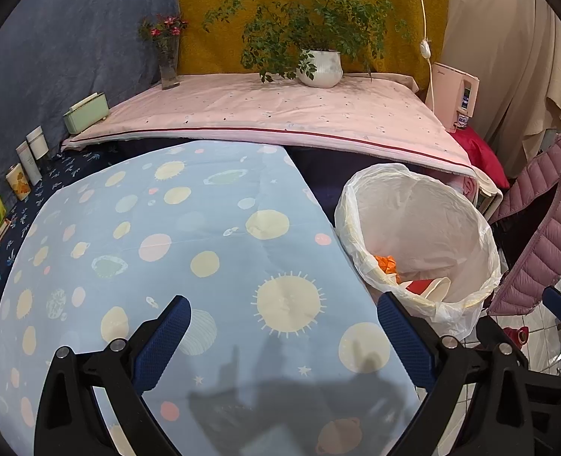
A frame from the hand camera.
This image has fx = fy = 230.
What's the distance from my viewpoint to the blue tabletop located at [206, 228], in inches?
~11.2 in
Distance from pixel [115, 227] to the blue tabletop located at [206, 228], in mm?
~161 mm
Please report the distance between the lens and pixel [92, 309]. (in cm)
~19.8 cm
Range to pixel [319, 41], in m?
~0.614 m
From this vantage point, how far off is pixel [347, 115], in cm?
~47.5 cm
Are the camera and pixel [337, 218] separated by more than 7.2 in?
yep
